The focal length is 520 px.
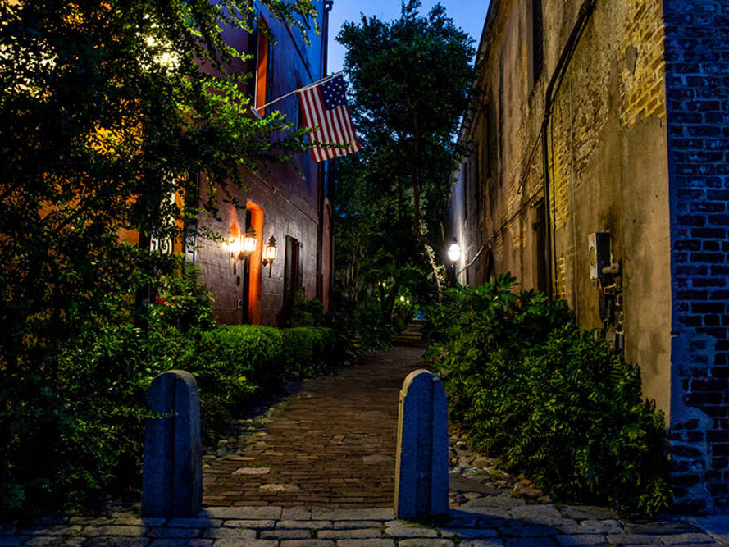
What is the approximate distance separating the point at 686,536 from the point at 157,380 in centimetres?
356

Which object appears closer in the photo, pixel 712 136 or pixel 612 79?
pixel 712 136

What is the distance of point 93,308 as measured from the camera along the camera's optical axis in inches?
145

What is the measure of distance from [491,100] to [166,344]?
11.1 m

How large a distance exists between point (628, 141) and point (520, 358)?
244cm

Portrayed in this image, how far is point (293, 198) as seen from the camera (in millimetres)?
13623

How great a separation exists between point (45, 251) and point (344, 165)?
22213 mm

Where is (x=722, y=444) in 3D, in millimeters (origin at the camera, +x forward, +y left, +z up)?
(3583, -2520, -1207)

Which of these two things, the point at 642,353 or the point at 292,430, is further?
the point at 292,430

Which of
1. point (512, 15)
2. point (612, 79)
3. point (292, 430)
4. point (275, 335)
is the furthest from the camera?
point (512, 15)

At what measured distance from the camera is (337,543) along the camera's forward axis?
315cm

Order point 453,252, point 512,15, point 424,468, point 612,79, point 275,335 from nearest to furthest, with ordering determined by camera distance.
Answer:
point 424,468
point 612,79
point 275,335
point 512,15
point 453,252

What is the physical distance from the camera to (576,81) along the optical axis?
617 centimetres

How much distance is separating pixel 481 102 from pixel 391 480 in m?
12.7

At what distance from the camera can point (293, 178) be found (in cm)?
1376

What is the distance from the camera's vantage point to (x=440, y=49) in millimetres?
14585

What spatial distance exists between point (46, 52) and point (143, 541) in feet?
10.3

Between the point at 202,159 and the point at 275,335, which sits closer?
the point at 202,159

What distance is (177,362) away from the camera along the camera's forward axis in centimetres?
475

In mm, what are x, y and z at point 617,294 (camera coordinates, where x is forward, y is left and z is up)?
(4669, -2304, -187)

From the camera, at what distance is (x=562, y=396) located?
401cm

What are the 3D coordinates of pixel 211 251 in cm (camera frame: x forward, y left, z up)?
(839, 243, 35)

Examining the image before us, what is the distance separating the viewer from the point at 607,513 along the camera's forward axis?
11.6 ft
